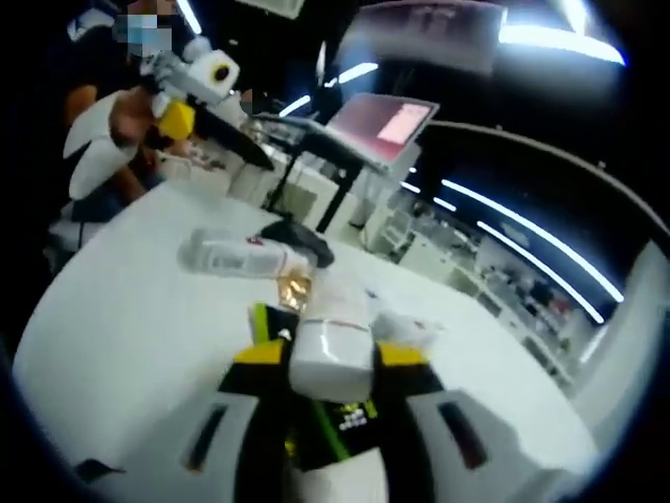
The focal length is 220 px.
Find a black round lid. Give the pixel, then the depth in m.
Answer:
(298, 239), 0.257 m

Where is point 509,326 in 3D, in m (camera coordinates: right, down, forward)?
(1.710, 0.755, 1.517)

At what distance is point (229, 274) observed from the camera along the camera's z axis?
16.4 centimetres

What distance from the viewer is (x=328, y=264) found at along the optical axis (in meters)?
0.28

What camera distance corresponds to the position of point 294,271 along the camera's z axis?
0.21 m

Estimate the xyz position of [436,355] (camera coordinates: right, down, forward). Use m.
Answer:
(0.127, 0.132, 0.226)

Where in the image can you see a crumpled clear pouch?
[414, 327]

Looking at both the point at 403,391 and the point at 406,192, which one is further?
the point at 406,192

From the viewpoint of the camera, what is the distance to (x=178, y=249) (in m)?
0.15

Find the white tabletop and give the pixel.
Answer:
(115, 314)

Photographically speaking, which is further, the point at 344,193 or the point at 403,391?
the point at 344,193

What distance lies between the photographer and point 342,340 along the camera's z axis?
98 millimetres

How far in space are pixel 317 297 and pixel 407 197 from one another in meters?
5.24

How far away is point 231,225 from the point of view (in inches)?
9.88

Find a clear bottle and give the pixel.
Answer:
[236, 255]

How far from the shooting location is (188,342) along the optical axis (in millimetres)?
96

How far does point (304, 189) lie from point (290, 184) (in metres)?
0.12

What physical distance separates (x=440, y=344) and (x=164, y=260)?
334mm

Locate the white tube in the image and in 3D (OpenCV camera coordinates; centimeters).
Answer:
(333, 341), at (0.0, 4.3, 9.6)

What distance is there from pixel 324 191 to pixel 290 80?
139.52 inches

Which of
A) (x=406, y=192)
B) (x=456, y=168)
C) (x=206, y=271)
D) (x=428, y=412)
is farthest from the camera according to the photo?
(x=406, y=192)

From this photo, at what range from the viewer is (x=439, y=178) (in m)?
4.86
